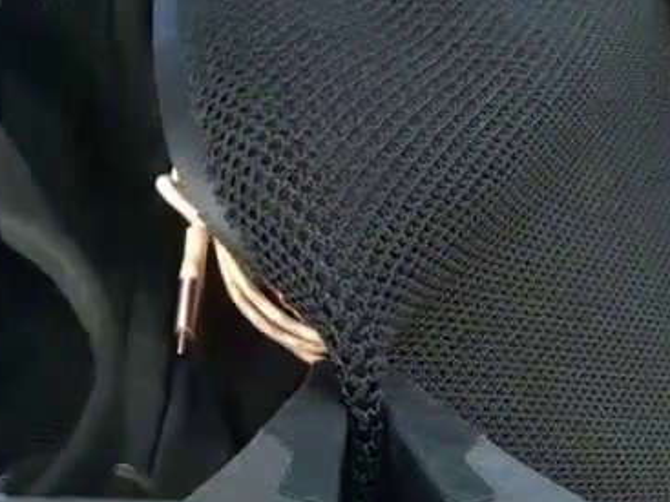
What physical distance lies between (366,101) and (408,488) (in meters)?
0.075

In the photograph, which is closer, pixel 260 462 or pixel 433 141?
pixel 260 462

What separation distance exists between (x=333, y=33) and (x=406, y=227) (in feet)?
0.136

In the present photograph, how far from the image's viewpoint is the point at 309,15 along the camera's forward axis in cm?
11.8

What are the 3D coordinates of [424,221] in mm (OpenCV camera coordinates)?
(17, -6, 118)

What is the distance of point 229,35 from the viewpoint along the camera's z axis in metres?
0.104

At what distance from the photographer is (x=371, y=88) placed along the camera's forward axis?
120 mm

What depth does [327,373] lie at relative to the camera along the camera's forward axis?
0.315ft

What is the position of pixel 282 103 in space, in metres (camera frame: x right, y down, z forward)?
(-0.010, -0.026, 0.106)

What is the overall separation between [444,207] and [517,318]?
3.1 centimetres

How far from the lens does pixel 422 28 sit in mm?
136

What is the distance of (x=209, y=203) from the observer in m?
0.092

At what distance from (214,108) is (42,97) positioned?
58 mm

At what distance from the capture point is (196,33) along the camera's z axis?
0.099 meters

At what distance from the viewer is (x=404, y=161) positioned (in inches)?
4.67
